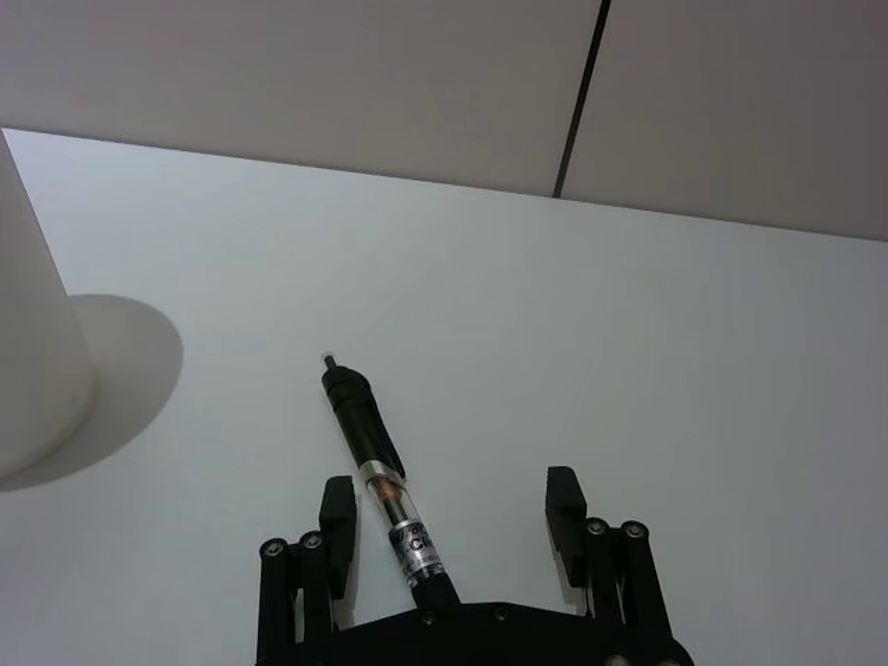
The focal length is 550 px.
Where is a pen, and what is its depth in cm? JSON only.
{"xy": [347, 387], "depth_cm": 21.1}
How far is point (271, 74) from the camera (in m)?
0.30
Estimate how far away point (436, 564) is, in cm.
16.3
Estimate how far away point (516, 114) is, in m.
0.30
